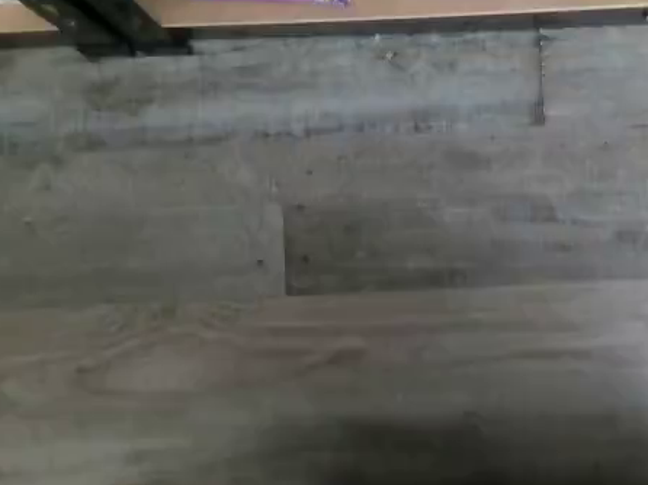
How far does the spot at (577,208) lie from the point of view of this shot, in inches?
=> 30.2 in.
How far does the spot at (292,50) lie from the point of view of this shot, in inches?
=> 32.2 in.
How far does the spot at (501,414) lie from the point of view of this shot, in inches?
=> 30.0 in.
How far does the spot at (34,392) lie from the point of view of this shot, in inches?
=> 32.4 in.
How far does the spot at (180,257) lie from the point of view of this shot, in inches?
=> 32.1 in.
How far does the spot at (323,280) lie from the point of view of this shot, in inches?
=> 31.3 in.
